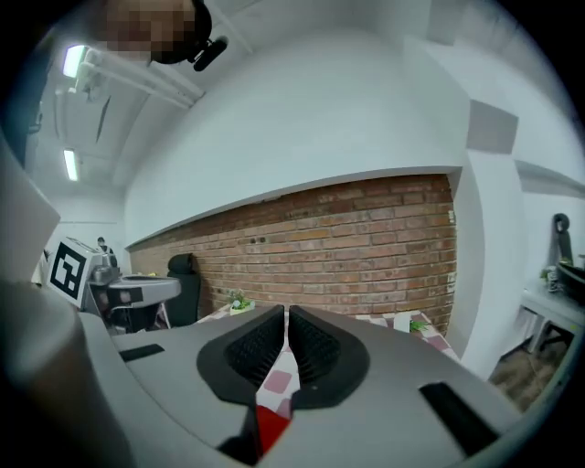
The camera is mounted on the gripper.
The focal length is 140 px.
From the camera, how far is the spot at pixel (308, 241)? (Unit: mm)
about 719 millimeters
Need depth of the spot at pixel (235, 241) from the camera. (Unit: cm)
about 89.8 centimeters
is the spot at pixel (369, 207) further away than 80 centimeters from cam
no
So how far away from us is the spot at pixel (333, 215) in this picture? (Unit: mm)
about 669 millimeters
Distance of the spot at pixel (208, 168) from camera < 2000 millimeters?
yes
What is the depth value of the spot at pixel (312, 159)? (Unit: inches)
about 22.0 inches
